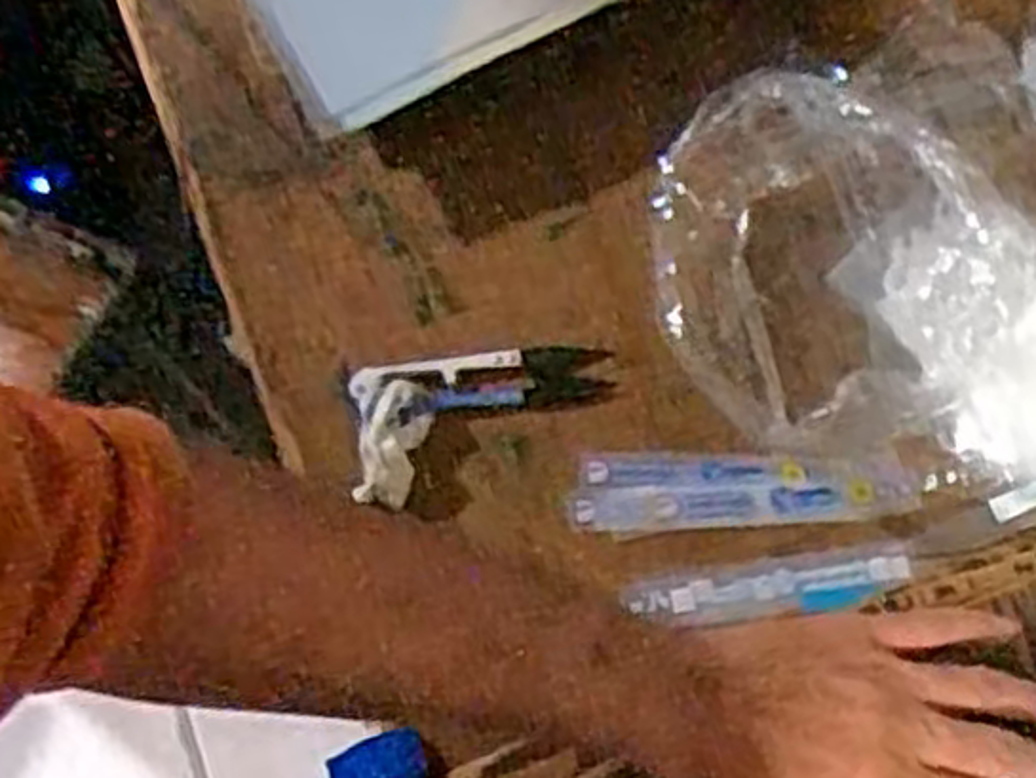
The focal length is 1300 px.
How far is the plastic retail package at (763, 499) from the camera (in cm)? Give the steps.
Opposite edges: (569, 494), (914, 494)
True size across the view ≈ 16.3 cm
Size in the image = 914 − 569 = 345 px
Distance = focal length × true size / size in the image = 1300 × 16.3 / 345 = 61.4 cm
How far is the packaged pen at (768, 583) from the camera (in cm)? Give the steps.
Opposite edges: (627, 603), (916, 565)
True size across the view ≈ 13.4 cm
Size in the image = √((916 − 627)² + (603 − 565)²) = 291 px
Distance = focal length × true size / size in the image = 1300 × 13.4 / 291 = 59.9 cm
